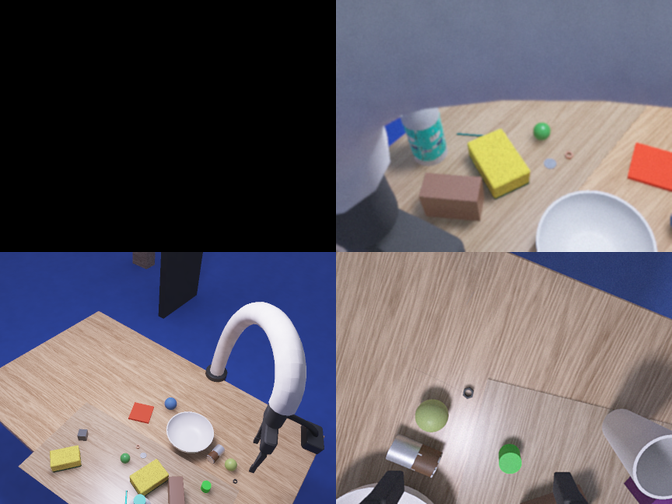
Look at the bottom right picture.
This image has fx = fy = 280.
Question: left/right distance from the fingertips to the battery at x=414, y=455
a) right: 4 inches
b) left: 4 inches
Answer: b) left: 4 inches

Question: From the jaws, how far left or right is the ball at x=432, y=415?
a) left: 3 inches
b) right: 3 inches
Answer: a) left: 3 inches

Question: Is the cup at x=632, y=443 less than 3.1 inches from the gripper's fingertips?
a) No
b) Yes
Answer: a) No

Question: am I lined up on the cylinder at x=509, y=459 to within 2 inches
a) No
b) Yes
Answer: a) No

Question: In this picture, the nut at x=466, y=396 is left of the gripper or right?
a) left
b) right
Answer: a) left

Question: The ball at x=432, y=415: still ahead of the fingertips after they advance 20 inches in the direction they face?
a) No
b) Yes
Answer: a) No

